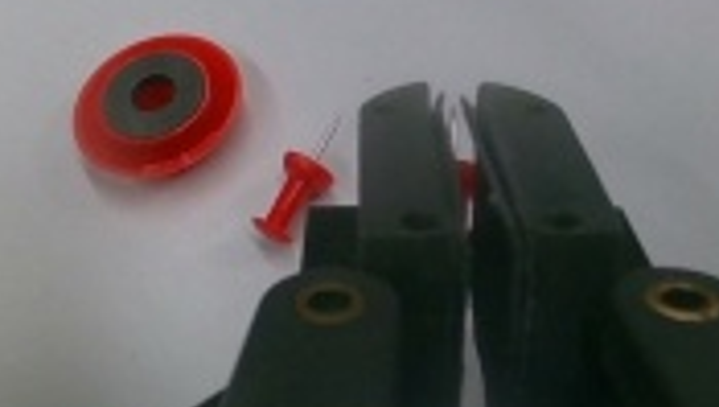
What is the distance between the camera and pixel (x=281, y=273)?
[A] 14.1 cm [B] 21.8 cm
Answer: [A] 14.1 cm
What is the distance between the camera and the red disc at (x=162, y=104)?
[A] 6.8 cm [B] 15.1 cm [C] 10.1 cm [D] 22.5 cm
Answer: [B] 15.1 cm
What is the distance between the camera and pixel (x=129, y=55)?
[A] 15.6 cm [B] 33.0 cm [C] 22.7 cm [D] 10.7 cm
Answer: [A] 15.6 cm
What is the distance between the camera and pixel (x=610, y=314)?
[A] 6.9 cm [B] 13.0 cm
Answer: [A] 6.9 cm
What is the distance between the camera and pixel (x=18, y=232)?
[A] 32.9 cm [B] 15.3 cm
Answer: [B] 15.3 cm
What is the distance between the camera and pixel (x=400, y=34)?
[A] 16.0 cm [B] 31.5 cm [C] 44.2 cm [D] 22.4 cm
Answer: [A] 16.0 cm
